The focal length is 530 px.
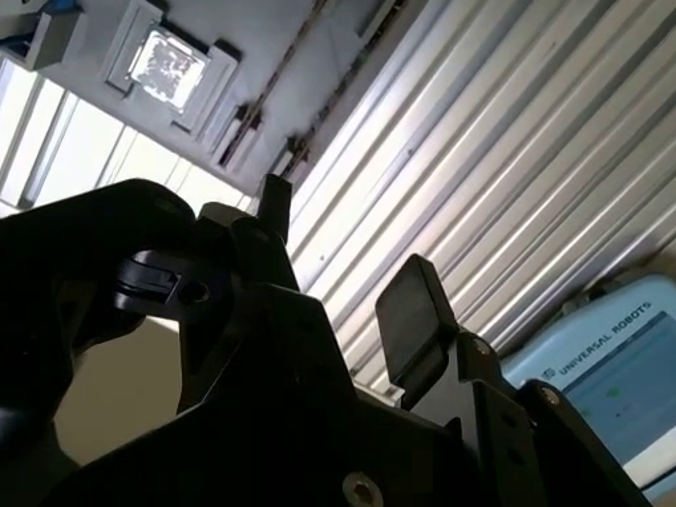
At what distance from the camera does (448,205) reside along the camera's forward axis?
36.6 centimetres

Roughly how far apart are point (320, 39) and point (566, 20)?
14.5cm

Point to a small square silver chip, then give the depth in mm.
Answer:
(169, 59), 295 mm

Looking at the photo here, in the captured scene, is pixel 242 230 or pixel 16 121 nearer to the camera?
pixel 242 230

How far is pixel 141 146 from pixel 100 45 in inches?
2.55

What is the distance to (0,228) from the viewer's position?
8.2 centimetres

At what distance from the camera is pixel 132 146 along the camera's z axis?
1.110 feet

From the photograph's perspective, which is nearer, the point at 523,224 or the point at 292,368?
the point at 292,368

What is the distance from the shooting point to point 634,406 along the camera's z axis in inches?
16.45

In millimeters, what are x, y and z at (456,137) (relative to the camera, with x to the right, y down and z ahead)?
(77, -75, 343)

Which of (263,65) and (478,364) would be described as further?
(263,65)

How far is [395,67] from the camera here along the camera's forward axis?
0.320m

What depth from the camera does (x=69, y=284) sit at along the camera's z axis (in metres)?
0.084

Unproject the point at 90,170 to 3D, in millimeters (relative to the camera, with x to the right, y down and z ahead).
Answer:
(-165, -55, 345)

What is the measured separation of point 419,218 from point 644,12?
180 millimetres

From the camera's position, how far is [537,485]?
79 millimetres

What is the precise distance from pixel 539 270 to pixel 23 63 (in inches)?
14.08

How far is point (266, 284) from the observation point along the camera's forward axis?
0.098 metres
